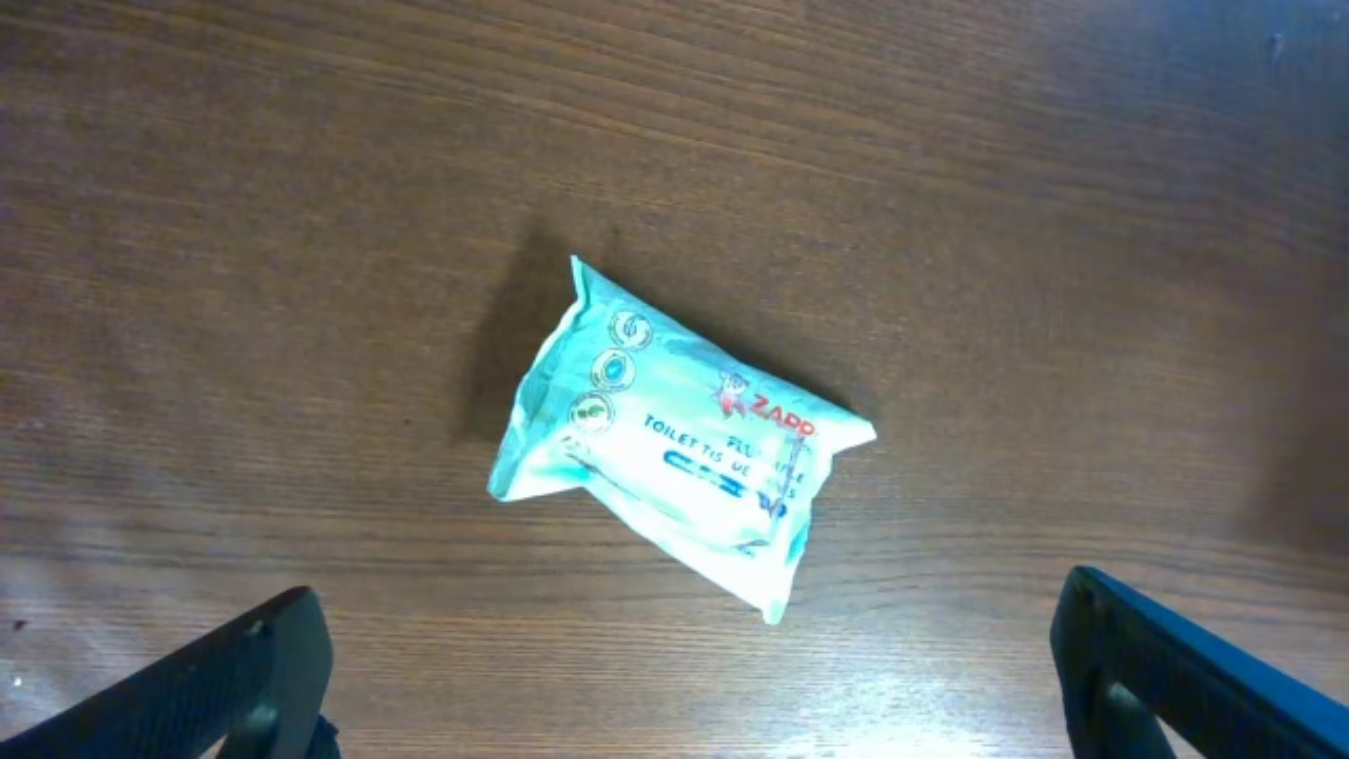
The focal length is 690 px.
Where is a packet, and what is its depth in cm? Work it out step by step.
Pixel: (700, 443)
Edge pixels: (527, 372), (810, 518)
Size in pixels = √((810 - 527)² + (518 - 372)²) = 318 px
Actual size ≈ 10.8 cm
Distance from the camera = focal length · actual size / size in pixels = 690 · 10.8 / 318 = 23.4 cm
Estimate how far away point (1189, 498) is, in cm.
30.6
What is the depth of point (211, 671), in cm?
6.9
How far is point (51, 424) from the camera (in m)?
0.213
